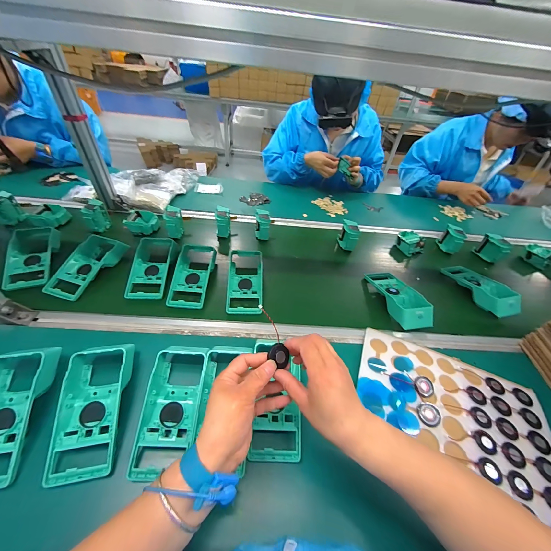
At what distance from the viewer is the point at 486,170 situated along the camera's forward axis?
1070 mm

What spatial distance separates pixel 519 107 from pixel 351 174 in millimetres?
567

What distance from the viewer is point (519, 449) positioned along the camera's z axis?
1.285 ft

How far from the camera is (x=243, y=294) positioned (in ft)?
1.882

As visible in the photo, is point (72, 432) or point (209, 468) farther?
point (72, 432)

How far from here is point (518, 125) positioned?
34.57 inches

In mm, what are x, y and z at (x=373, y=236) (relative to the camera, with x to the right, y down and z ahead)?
(340, -137, 855)

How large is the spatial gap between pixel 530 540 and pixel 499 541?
0.034 m

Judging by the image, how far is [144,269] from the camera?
23.73 inches

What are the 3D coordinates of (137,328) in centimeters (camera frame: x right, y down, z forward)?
(-28.7, 11.0, 51.2)

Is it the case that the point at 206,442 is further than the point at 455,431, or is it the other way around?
the point at 455,431

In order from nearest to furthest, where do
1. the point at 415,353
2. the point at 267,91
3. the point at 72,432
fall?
the point at 72,432
the point at 415,353
the point at 267,91

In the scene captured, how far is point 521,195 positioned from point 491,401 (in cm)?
127.8

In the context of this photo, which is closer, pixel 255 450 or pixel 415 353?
pixel 255 450

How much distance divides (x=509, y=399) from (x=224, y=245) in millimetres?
737

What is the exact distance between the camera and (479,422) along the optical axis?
0.413 metres

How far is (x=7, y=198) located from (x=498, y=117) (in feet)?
5.454

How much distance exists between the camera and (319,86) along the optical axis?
0.771 meters

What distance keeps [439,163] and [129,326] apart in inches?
51.22

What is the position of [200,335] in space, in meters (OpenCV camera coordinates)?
(-0.153, 0.123, 0.502)

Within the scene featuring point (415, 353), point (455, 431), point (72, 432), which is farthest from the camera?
point (415, 353)

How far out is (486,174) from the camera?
3.515ft

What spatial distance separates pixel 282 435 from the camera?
1.254 ft
